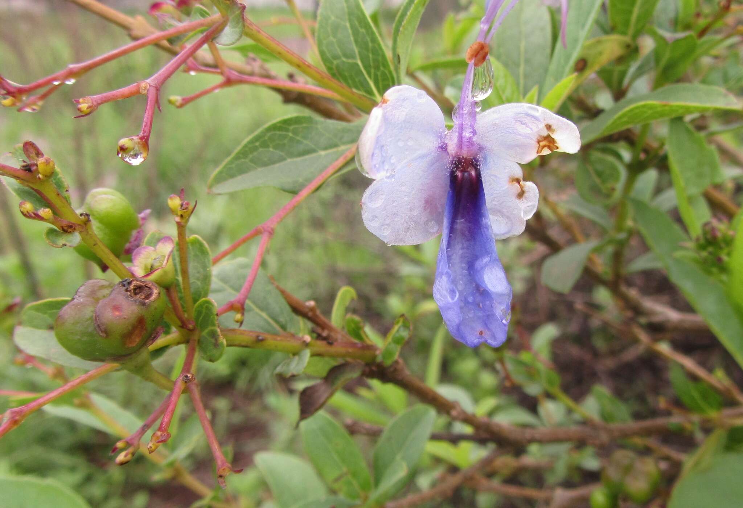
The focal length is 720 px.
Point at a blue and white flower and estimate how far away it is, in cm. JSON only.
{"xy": [458, 193], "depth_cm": 6.5}
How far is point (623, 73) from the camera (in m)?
0.094
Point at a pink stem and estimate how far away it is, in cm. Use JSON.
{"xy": [289, 204], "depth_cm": 7.2}
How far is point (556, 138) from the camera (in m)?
0.061
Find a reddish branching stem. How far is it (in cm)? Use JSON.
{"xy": [268, 234], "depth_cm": 7.2}
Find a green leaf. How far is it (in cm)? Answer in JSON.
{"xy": [284, 155], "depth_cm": 7.8}
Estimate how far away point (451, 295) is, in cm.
6.2
